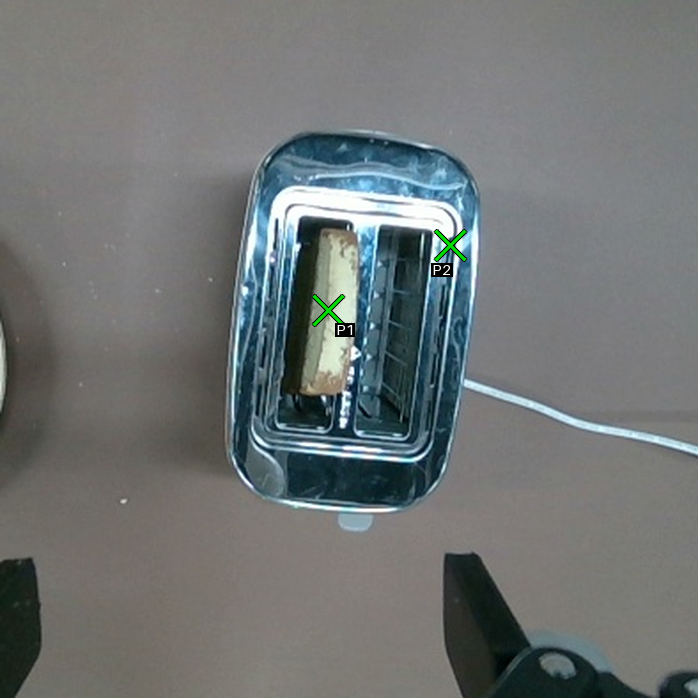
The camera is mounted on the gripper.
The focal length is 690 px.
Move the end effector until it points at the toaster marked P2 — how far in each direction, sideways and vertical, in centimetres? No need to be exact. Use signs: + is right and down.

(+12, -7)

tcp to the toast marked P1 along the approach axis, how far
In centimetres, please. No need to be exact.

24

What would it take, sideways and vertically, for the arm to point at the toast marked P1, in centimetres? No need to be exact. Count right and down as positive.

(+4, -4)

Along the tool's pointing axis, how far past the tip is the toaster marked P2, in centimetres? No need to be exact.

29

